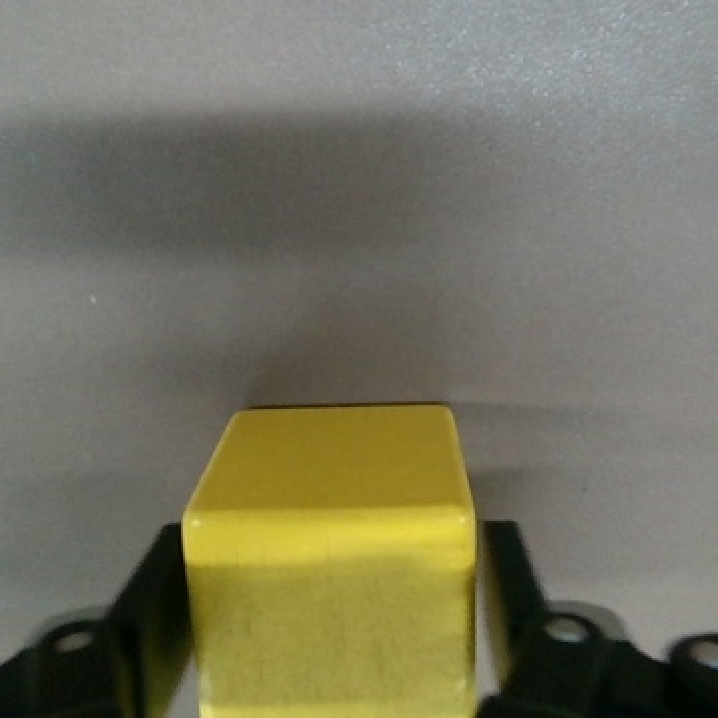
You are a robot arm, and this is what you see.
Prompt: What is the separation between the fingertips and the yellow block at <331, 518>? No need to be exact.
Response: The fingertips are 4 cm from the yellow block at <331, 518>.

